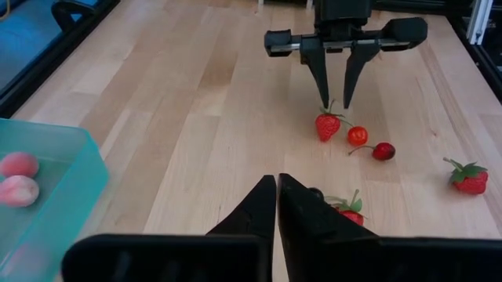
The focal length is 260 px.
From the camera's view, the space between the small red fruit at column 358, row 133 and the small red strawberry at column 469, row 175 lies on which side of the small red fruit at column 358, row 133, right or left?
right
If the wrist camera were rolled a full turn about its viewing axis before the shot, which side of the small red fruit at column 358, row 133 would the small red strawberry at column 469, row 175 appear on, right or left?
right
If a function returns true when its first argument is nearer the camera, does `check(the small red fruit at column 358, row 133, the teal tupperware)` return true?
no
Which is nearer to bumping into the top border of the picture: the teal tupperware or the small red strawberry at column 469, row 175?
the small red strawberry
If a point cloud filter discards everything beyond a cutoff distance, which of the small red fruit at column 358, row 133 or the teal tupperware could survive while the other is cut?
the teal tupperware
